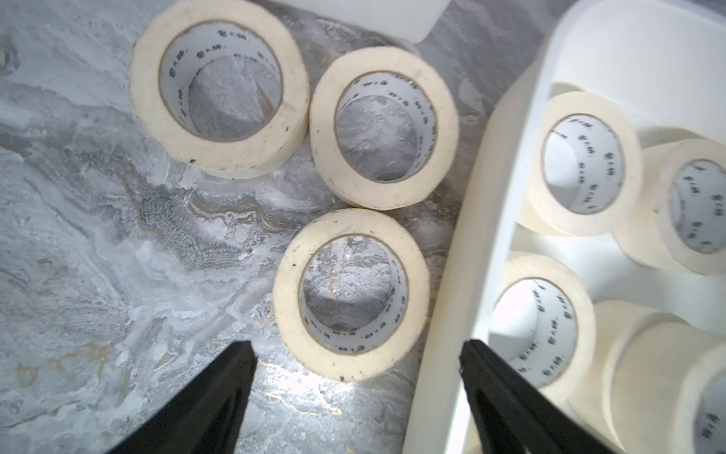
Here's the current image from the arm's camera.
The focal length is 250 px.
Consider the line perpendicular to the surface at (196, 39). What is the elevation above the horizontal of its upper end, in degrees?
3
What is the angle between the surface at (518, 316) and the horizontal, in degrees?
1
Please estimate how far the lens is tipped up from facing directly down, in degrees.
10
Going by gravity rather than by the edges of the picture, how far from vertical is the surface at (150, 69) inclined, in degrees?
89
